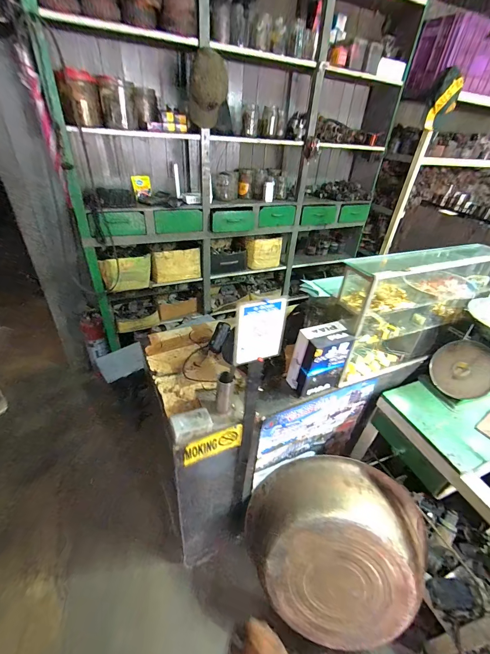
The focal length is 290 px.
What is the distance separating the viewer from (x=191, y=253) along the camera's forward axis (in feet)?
5.85

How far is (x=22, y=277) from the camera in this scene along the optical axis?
2.04m

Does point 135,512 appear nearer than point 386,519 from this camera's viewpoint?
No

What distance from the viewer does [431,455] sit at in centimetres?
94.8

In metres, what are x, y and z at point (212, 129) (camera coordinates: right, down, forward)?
(-0.166, -1.011, 1.497)

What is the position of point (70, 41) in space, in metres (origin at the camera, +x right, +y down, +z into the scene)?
(-0.732, -1.194, 1.225)

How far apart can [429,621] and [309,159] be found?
226.1 cm

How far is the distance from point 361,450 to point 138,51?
2101 mm

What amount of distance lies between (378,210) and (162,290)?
5.907 feet

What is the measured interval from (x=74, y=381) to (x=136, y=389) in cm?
68.8

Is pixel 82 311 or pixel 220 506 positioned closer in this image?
pixel 220 506

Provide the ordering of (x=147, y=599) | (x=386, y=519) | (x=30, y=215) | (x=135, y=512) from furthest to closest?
(x=30, y=215), (x=135, y=512), (x=147, y=599), (x=386, y=519)

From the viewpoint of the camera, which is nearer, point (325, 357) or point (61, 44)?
point (325, 357)

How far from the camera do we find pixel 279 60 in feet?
5.21

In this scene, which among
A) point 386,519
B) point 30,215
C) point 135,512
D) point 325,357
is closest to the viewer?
point 325,357

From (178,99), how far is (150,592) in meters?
2.35

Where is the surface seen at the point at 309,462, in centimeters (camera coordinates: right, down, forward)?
(24.2, 50.6, 109.4)

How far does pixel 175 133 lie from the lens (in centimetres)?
153.9

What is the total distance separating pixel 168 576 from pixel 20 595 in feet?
1.89

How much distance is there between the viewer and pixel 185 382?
3.034 feet

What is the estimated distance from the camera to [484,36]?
1.71 metres

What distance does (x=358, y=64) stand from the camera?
165.5 centimetres

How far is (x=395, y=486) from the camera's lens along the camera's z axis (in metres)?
1.06
